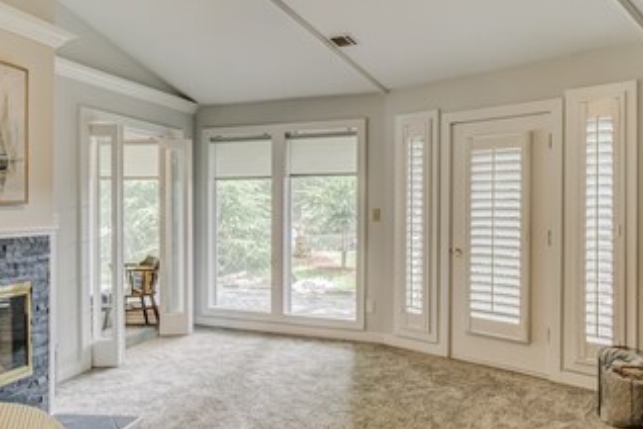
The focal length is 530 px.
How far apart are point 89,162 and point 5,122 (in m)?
1.45

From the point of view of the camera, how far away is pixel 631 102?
332 cm

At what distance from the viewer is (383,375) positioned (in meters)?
4.23

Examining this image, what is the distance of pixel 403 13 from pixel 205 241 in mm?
3514

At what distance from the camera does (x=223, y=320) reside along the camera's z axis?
622 cm

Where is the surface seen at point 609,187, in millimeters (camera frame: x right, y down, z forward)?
(2061, -196, 3453)

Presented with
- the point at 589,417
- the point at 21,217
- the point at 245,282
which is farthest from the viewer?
the point at 245,282

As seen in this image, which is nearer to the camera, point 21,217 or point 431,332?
point 21,217

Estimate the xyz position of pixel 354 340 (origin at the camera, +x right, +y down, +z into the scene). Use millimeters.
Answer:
(383, 1278, 5368)

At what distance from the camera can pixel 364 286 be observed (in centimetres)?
534

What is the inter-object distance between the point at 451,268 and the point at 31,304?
121 inches

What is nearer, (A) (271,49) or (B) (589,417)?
(B) (589,417)

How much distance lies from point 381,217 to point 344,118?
3.58ft

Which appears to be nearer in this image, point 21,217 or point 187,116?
point 21,217

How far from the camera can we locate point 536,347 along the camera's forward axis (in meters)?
3.97

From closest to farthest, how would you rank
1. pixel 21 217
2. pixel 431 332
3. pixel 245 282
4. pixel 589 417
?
1. pixel 589 417
2. pixel 21 217
3. pixel 431 332
4. pixel 245 282

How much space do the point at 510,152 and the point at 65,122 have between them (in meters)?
3.65

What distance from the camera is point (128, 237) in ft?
20.8

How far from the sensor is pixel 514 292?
409cm

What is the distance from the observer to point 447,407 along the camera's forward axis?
3463 mm

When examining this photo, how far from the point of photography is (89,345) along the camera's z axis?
500 cm

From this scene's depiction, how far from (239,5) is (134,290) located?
3.56 metres

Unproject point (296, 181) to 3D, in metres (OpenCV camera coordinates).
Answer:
(-0.21, -0.35, 5.81)
